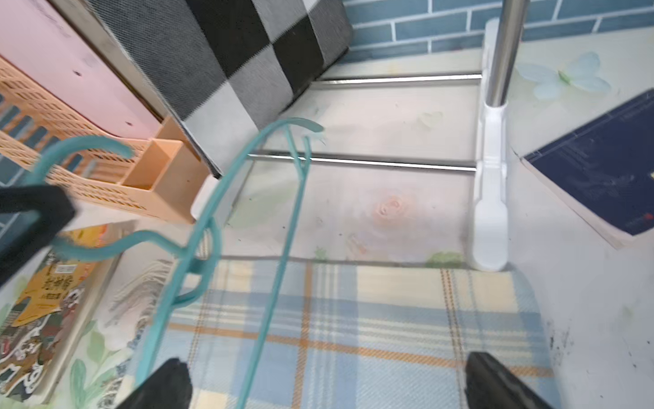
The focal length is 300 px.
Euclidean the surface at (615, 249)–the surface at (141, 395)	16 inches.
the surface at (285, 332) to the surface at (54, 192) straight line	10 inches.
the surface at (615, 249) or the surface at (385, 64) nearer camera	The surface at (615, 249).
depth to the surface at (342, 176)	18 inches.
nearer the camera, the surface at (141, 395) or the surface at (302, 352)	The surface at (141, 395).
